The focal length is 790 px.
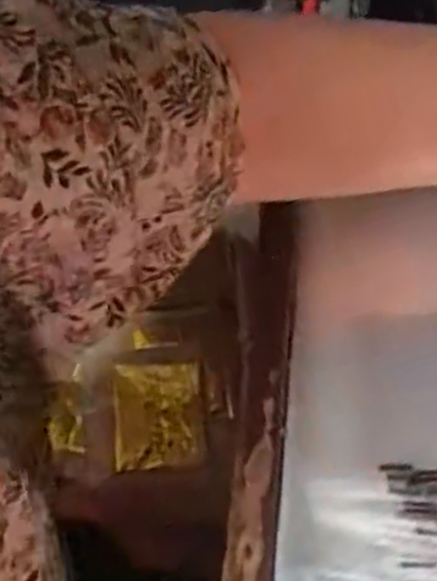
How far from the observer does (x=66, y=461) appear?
1.061 metres

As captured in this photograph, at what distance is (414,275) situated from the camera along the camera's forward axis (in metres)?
0.508

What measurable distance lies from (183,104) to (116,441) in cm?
84.1

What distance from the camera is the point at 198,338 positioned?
3.552 feet

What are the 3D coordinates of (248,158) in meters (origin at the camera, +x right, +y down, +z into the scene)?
(0.013, -0.056, 0.327)

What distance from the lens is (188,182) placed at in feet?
0.971

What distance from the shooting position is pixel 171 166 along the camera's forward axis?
285 mm

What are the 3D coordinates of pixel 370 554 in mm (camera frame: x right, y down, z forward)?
(67, 115, 375)

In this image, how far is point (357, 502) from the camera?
377mm

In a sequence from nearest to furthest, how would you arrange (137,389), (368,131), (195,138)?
(195,138), (368,131), (137,389)

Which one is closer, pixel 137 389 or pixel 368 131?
pixel 368 131

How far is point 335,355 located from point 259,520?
17.8 cm

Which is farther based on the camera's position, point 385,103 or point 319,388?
point 319,388

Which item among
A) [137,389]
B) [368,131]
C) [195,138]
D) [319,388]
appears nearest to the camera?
[195,138]

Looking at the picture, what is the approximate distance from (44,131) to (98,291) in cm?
7.9

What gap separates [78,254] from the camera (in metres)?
0.290

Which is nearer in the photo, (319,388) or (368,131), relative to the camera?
(368,131)

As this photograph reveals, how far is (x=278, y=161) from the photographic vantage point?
0.330m

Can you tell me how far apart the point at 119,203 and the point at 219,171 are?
0.050m

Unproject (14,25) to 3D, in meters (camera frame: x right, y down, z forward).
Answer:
(-0.062, -0.080, 0.230)

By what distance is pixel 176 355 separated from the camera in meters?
1.093

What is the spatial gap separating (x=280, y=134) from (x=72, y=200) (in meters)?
0.098

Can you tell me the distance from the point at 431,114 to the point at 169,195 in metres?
0.112
